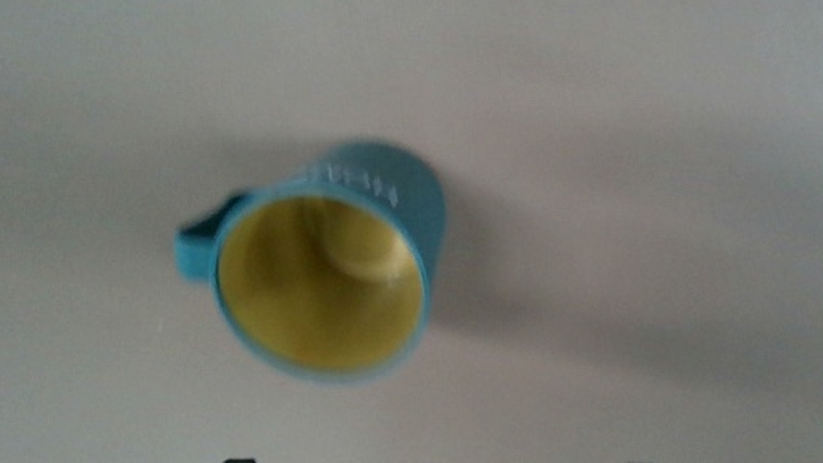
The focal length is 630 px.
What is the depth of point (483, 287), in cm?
33.3
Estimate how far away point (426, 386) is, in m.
0.358
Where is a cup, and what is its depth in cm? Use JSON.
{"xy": [317, 262], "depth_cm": 31.8}
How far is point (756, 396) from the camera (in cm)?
34.8
